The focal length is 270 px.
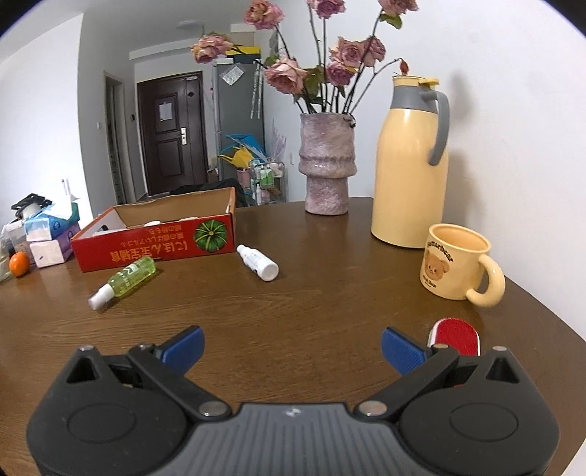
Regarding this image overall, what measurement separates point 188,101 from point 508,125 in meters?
4.902

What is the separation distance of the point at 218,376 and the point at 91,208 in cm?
301.9

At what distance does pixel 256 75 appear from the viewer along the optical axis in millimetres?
2547

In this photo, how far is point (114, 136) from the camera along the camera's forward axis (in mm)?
3007

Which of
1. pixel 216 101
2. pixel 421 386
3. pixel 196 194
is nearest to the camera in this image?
pixel 421 386

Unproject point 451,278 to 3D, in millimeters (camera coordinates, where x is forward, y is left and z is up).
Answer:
(320, -208, -18)

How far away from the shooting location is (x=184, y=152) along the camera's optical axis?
4248 mm

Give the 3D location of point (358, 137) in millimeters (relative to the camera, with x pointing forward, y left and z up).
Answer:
(956, -246, 489)

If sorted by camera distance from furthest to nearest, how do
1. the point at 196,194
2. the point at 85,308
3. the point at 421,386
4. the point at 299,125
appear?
the point at 299,125, the point at 196,194, the point at 85,308, the point at 421,386

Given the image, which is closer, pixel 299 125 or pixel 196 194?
pixel 196 194

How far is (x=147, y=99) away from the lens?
141.55 inches

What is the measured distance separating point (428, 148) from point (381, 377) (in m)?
0.368

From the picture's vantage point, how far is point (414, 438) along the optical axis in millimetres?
44

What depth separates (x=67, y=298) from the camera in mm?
350

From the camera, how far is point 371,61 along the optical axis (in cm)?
43.6

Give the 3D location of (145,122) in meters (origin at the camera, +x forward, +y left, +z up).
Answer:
(3.778, 2.620, 2.483)

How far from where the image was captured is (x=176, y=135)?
4079mm

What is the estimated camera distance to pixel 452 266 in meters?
0.313

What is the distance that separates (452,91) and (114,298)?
79.0 centimetres

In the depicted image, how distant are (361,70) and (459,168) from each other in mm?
309

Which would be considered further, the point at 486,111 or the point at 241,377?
the point at 486,111

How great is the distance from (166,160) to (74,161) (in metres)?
2.360

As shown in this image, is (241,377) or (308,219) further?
(308,219)
